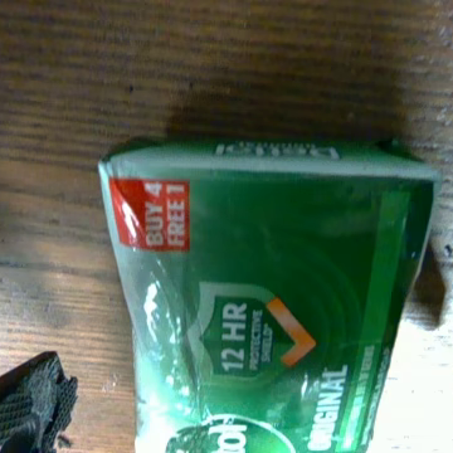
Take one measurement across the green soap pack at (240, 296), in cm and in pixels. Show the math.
Actual size: about 4.8 cm
Edge pixels: (126, 296), (405, 296)
Apparent size = 405 - 126 = 279 px
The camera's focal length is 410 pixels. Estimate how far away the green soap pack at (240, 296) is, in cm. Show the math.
Depth = focal length * actual size / apparent size = 410 * 4.8 / 279 = 7.1 cm
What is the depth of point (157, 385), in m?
0.077
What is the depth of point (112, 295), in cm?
10.5
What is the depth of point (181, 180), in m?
0.063
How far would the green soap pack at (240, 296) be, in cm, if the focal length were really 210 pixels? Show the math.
Depth = focal length * actual size / apparent size = 210 * 4.8 / 279 = 3.6 cm
